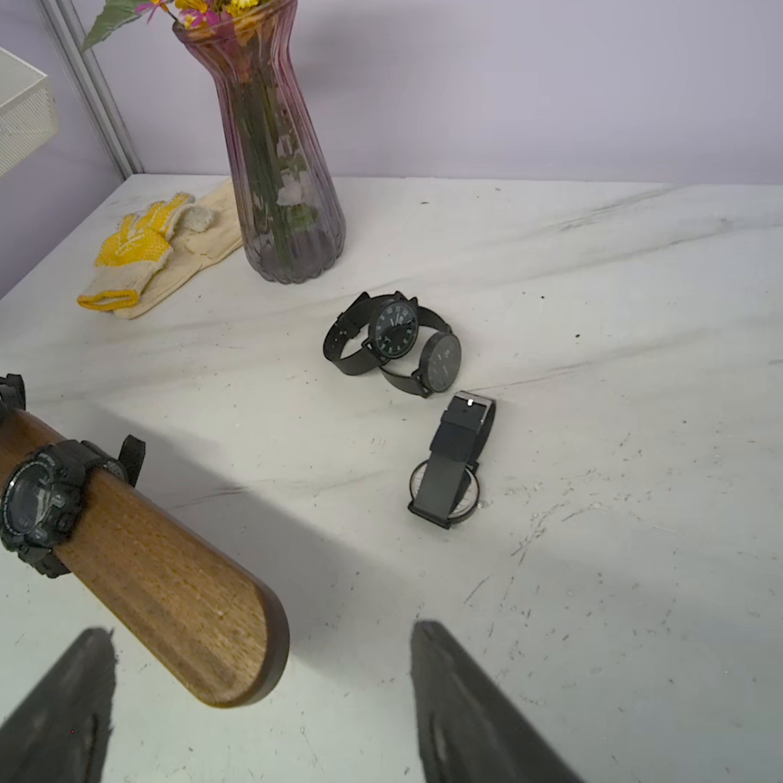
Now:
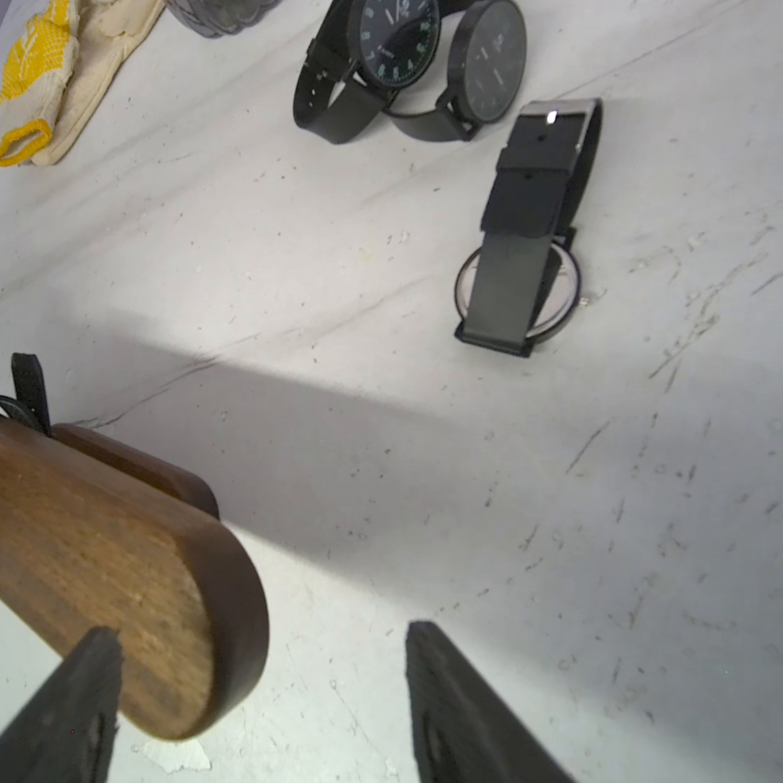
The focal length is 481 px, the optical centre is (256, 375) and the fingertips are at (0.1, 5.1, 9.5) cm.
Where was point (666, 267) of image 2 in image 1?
[523, 496]
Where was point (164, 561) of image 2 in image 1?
[245, 595]
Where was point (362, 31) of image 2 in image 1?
[377, 325]
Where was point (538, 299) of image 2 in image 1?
[456, 497]
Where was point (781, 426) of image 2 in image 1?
[572, 593]
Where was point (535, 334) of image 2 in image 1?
[453, 517]
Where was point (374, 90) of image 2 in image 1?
[377, 355]
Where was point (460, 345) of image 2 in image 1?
[410, 514]
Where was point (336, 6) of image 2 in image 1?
[359, 301]
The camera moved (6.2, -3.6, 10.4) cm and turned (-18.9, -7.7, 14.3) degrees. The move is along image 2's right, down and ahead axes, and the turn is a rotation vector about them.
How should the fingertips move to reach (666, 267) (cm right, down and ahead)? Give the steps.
Same point in image 1: (523, 496)
Lens distortion: small
Corrected for the turn = (523, 496) rotated by (18.9, 7.7, -14.3) degrees = (617, 256)
Shift in x = 617 - 666 = -49 px
Pixels from centre = 617 - 256 = 361 px
Depth = (focal length * move right - pixels from centre * move ahead) / shift = (481 * 6.2 - 361 * 10.4) / (-49) = (2982.2 - 3754.4) / (-49) = -772.2 / (-49) = 15.8 cm
Right of the camera ≈ 13.5 cm
Down from the camera ≈ -3.3 cm
Offset = (right, down, depth) - fingertips = (13.5, -3.3, 15.8) - (0.1, 5.1, 9.5) = (13.4, -8.4, 6.3) cm
Between the fingers? no
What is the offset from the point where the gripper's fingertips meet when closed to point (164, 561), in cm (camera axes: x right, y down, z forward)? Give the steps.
Same point in image 1: (245, 595)
Lens distortion: small
Corrected for the turn = (245, 595) rotated by (18.9, 7.7, -14.3) degrees = (340, 414)
Shift in x = 340 - 164 = 176 px
Pixels from centre = 340 - 256 = 84 px
Depth = (focal length * move right - pixels from centre * move ahead) / shift = (481 * 6.2 - 84 * 10.4) / 176 = (2982.2 - 873.6) / 176 = 2108.6 / 176 = 12.0 cm
Right of the camera ≈ -2.3 cm
Down from the camera ≈ 4.3 cm
Offset = (right, down, depth) - fingertips = (-2.3, 4.3, 12.0) - (0.1, 5.1, 9.5) = (-2.4, -0.8, 2.5) cm
Between the fingers? no
